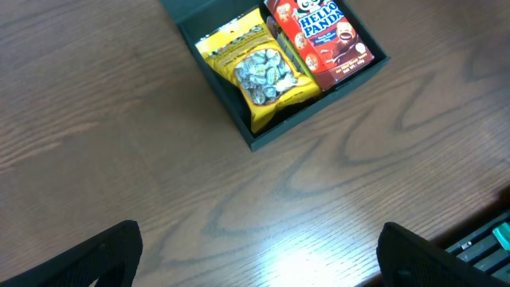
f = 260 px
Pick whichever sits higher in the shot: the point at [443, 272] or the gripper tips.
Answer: the gripper tips
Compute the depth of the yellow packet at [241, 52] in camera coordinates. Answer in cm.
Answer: roughly 35.5 cm
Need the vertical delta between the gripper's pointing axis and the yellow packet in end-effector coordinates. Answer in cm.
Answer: 2.9 cm up
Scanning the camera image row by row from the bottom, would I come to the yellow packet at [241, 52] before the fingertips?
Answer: no
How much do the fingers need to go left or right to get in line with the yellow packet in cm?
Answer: 2.1 cm to the left
